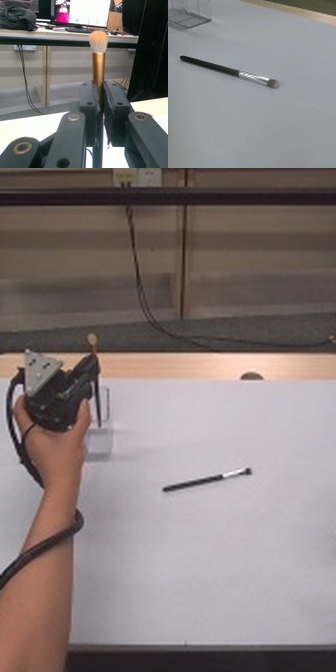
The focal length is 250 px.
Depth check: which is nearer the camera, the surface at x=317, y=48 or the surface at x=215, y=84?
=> the surface at x=215, y=84
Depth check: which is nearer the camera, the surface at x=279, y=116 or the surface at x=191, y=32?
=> the surface at x=279, y=116
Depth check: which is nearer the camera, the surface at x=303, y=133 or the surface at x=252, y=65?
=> the surface at x=303, y=133
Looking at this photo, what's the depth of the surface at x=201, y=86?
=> 310 mm
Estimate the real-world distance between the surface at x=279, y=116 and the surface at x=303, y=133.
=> 33 mm
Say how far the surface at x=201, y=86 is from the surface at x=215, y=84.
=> 17 mm
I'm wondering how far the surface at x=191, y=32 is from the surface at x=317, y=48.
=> 222 mm
